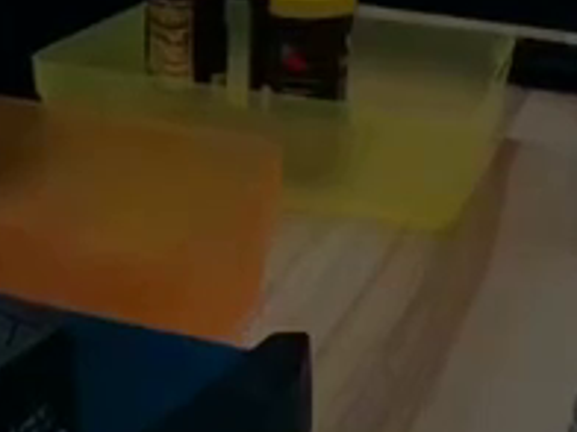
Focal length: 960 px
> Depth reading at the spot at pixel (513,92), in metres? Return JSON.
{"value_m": 0.732}
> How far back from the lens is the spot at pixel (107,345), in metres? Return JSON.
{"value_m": 0.303}
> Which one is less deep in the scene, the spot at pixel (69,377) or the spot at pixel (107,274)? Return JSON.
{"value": "spot at pixel (69,377)"}
